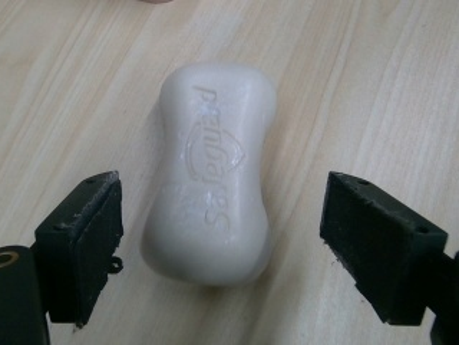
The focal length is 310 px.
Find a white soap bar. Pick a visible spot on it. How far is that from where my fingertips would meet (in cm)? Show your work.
Where the fingertips would meet: at (223, 190), depth ~ 11.2 cm
White soap bar: at (207, 229), depth ~ 10.9 cm
Forward = object depth - fingertip depth = 10.9 - 11.2 = -0.3 cm
Right of the fingertips ~ -0.6 cm
Down from the fingertips ~ 1.3 cm
Total distance = sqrt(forward**2 + right**2 + down**2) = sqrt((-0.3)**2 + (-0.6)**2 + 1.3**2) = 1.5 cm
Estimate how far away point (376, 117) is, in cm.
14.9
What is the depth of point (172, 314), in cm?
13.2
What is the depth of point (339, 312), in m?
0.128
